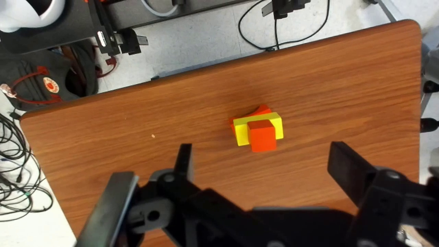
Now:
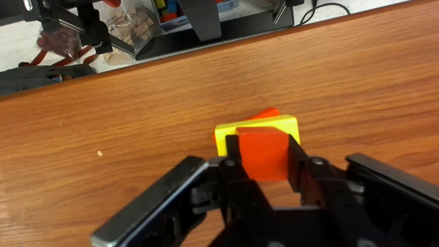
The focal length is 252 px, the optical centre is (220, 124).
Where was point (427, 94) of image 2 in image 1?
[359, 93]
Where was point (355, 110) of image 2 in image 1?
[316, 104]
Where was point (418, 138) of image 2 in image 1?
[352, 119]
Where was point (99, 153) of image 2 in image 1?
[153, 135]
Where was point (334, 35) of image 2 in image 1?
[305, 57]
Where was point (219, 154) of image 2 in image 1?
[236, 138]
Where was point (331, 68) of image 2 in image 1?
[302, 78]
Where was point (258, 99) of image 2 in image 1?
[256, 99]
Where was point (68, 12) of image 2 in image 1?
[117, 34]
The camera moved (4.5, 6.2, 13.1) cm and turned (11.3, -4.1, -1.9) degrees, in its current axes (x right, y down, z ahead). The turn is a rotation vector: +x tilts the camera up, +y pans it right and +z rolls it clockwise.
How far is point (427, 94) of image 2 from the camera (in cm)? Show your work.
In image 1: (359, 93)
Lens distortion: small
With the camera's turn undone = (359, 93) rotated by (-11.3, 4.1, 1.9) degrees = (383, 148)
Shift in y = 148 - 94 = 54 px
Pixels from centre = 148 - 124 = 24 px
Depth = (focal length * move down - pixels from centre * move ahead) / shift = (252 * 6.2 - 24 * 13.1) / 54 = (1562.4 - 314.4) / 54 = 1248 / 54 = 23.1 cm
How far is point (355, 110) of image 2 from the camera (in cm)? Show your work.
In image 1: (316, 104)
Lens distortion: small
With the camera's turn undone = (316, 104) rotated by (-11.3, 4.1, 1.9) degrees = (338, 158)
Shift in y = 158 - 110 = 48 px
Pixels from centre = 158 - 124 = 34 px
Depth = (focal length * move down - pixels from centre * move ahead) / shift = (252 * 6.2 - 34 * 13.1) / 48 = (1562.4 - 445.4) / 48 = 1117 / 48 = 23.3 cm
